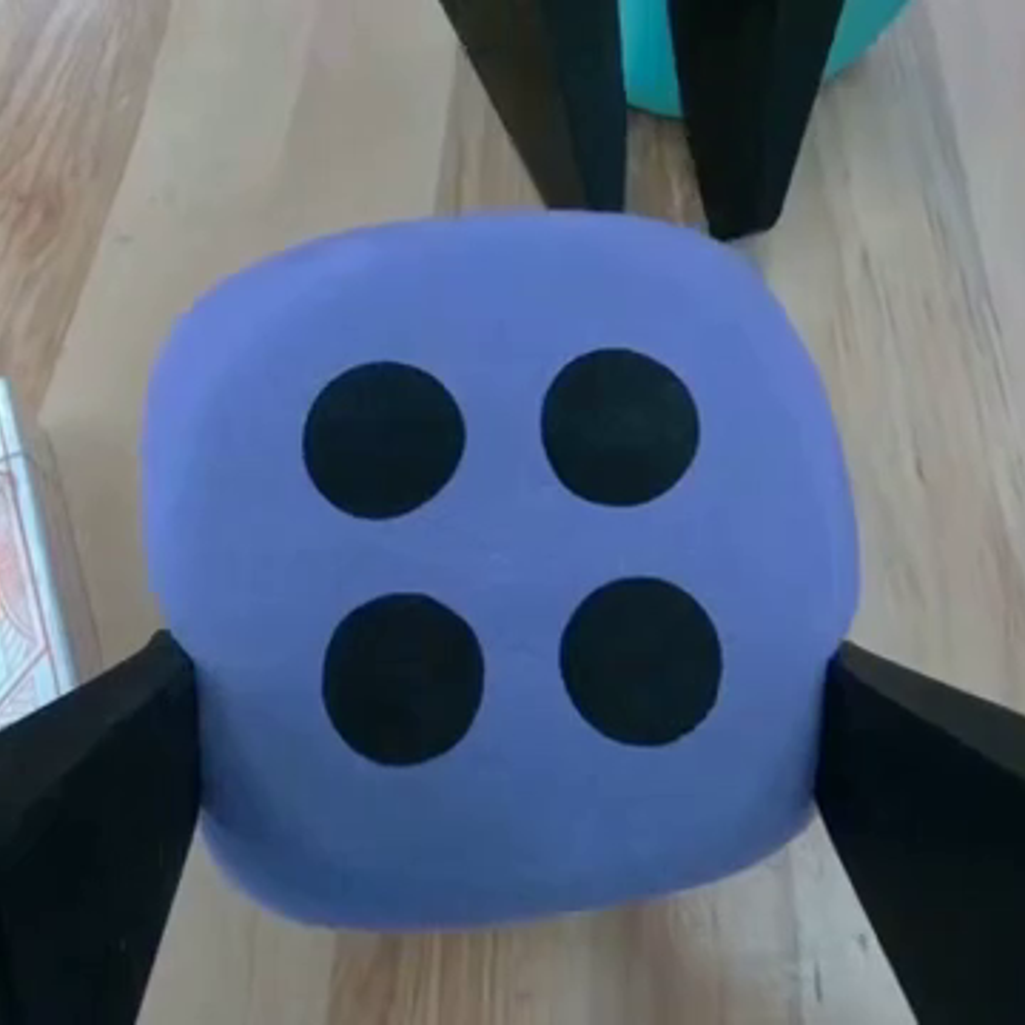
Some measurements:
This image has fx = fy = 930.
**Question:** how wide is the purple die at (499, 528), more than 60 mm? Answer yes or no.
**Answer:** yes

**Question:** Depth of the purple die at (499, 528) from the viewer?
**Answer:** approximately 9.7 cm

